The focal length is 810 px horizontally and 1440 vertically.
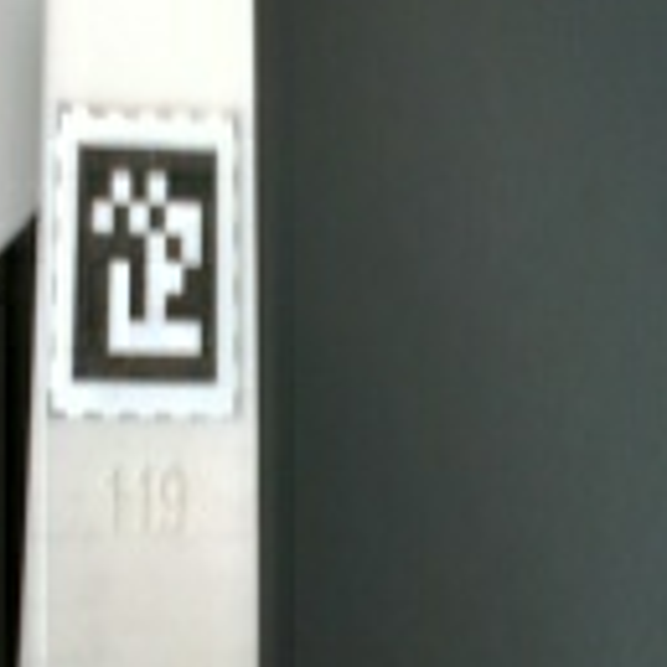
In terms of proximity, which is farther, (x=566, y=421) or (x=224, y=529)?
(x=566, y=421)

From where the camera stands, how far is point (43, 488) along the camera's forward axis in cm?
10.5

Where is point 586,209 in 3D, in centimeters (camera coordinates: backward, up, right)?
(-15.9, 1.3, 4.7)

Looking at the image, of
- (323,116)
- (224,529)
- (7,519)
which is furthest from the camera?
(323,116)

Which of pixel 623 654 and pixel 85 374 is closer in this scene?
pixel 85 374

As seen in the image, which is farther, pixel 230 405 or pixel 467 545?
pixel 467 545

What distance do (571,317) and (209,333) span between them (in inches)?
2.90

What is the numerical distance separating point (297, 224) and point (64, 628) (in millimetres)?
64

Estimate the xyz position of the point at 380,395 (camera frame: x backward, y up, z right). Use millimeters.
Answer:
(-147, -6, 8)

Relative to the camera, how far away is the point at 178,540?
0.350ft

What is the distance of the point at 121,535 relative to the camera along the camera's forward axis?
106 millimetres

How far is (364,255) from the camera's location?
151mm

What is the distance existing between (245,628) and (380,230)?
0.196 feet

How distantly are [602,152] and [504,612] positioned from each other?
54 millimetres

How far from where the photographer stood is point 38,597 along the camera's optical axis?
102mm

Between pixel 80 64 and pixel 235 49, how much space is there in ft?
0.074

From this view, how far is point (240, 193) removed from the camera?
0.117 metres

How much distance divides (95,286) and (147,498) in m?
0.019

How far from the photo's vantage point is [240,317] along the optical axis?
114 millimetres

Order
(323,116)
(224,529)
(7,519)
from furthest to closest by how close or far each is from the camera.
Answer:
(323,116) → (7,519) → (224,529)

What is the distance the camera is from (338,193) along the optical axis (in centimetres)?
15.2

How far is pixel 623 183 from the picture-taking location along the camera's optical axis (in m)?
0.161

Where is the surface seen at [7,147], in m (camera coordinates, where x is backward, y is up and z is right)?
(-0.144, 0.019, -0.059)
